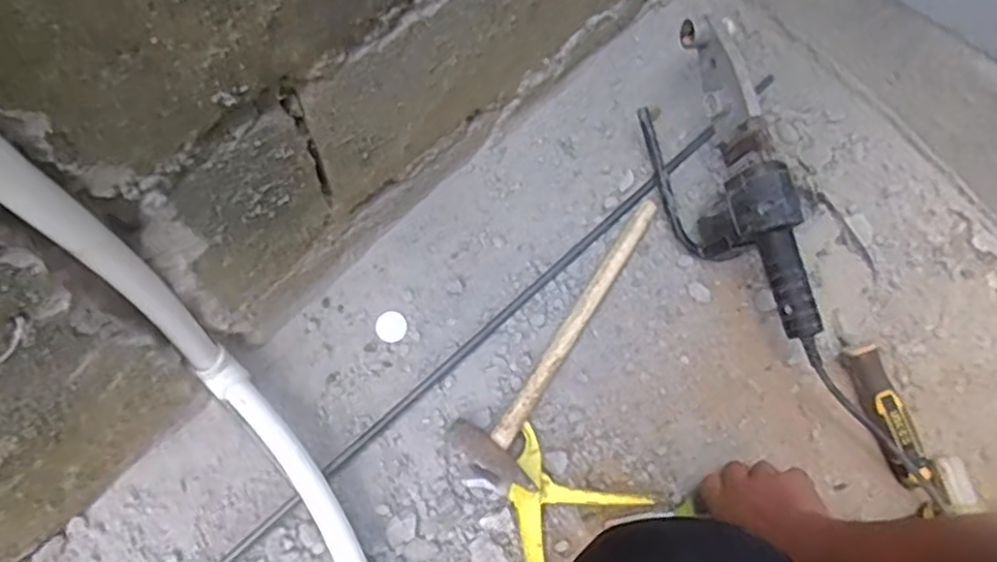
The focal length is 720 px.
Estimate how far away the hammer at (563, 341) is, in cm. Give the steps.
Edges: (640, 206), (503, 490)
Real span across the view ≈ 31.5 cm
Span in pixels = √((640 - 503)² + (490 - 206)²) = 315 px
Distance = focal length · real span / span in pixels = 720 · 31.5 / 315 = 72.0 cm
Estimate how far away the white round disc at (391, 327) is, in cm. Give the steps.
Edges: (374, 327), (407, 327)
Real span across the view ≈ 3.4 cm
Span in pixels = 407 - 374 = 33 px
Distance = focal length · real span / span in pixels = 720 · 3.4 / 33 = 74.2 cm
